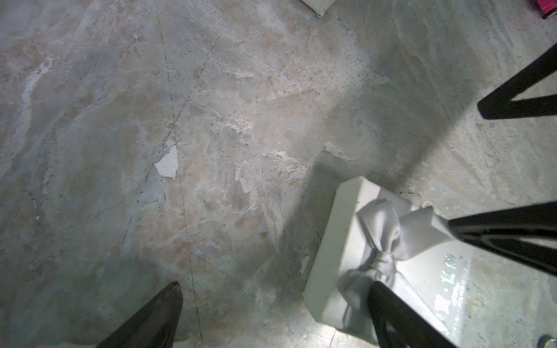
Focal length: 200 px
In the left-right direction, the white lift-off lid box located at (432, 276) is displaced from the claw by 9.0 centimeters to the right.
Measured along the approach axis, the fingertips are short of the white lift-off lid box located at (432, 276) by 1.3 centimeters.
